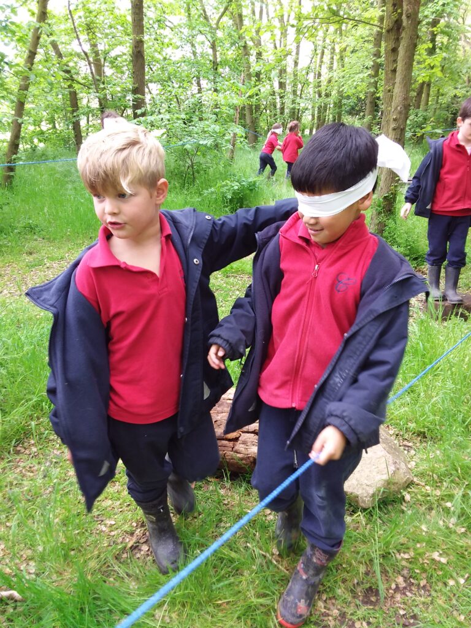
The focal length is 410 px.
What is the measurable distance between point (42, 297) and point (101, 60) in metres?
13.0

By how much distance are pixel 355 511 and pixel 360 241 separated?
154 cm

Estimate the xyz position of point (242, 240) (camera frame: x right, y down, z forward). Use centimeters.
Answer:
(3, -31, 176)

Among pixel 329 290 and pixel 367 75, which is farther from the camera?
pixel 367 75

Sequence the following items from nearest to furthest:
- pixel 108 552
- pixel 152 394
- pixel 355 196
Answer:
1. pixel 355 196
2. pixel 152 394
3. pixel 108 552

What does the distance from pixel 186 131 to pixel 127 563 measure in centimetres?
725

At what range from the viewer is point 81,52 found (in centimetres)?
1149

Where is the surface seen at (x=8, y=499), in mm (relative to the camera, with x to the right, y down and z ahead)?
(-1310, 1070, 2375)

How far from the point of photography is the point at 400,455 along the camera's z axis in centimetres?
244

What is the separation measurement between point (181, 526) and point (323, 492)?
3.18 feet

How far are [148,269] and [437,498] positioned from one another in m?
2.00

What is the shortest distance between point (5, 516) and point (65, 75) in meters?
8.10

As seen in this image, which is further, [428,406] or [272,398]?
[428,406]

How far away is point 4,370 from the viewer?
9.74 feet

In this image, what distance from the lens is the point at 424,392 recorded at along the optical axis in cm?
292

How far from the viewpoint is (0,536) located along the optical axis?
83.3 inches

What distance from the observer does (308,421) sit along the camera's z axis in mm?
1488

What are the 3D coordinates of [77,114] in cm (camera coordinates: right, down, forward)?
(-375, -472, 977)

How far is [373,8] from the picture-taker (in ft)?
29.1

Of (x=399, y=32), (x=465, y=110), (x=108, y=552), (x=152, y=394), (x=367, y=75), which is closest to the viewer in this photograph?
(x=152, y=394)

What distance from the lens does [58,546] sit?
6.41ft

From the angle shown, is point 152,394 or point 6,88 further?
point 6,88

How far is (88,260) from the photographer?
144 centimetres
